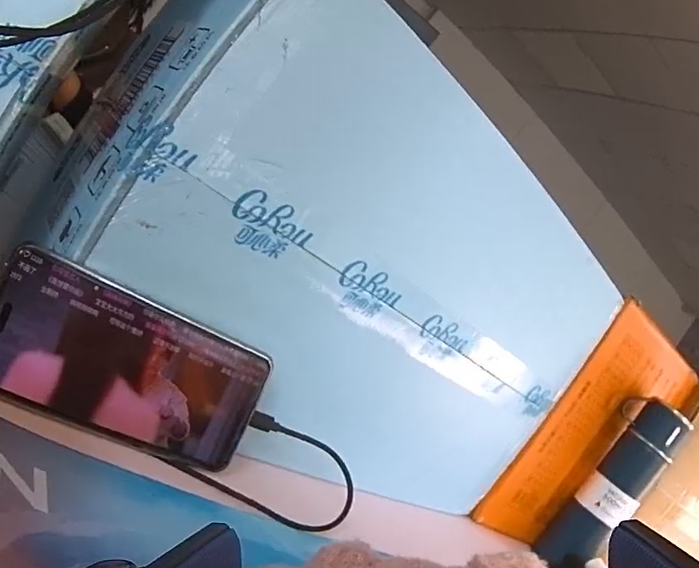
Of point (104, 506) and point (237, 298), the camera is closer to point (104, 506).
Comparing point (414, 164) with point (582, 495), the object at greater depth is point (582, 495).
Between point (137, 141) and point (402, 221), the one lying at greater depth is point (402, 221).
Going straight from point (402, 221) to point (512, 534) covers 16.3 in.
